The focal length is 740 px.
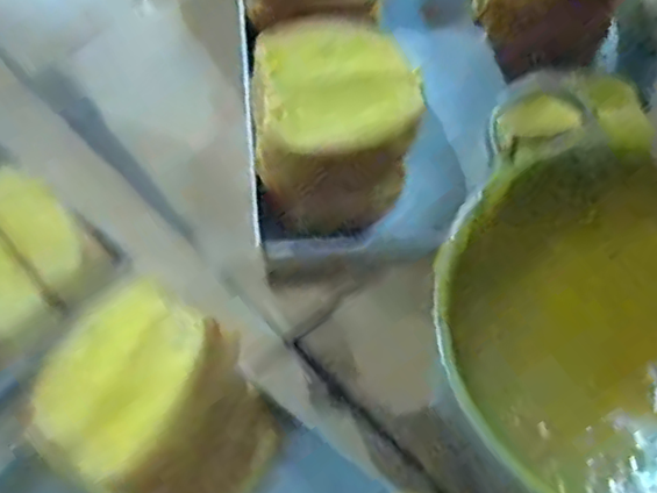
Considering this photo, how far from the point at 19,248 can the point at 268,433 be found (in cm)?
24.9

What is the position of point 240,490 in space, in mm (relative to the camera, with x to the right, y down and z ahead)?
(-67, 188, 552)

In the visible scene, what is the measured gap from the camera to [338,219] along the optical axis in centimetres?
65.1

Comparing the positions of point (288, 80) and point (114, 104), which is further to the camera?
point (114, 104)

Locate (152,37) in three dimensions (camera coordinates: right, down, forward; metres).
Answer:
(-0.195, -0.229, 0.856)

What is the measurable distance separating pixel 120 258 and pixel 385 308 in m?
0.233

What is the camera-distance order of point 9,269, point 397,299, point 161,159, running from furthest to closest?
point 161,159, point 397,299, point 9,269

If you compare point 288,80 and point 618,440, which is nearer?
point 618,440

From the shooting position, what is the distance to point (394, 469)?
23.73 inches

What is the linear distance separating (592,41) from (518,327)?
47.0 centimetres

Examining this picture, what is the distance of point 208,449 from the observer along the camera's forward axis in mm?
532

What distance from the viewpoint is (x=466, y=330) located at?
47.4 centimetres

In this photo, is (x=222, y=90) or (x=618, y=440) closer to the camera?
(x=618, y=440)

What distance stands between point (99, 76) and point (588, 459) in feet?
2.146

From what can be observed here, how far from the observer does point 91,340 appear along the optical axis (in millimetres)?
516

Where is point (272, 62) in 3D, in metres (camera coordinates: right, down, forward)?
(-0.046, -0.153, 0.645)

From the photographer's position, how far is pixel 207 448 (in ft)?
1.740

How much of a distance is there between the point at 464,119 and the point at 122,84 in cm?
37.3

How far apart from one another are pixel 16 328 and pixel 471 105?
488mm

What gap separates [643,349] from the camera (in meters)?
0.496

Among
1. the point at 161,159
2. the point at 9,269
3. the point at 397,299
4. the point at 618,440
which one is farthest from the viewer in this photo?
the point at 161,159

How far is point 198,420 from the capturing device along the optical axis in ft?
1.705

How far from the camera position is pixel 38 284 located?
1.901 feet
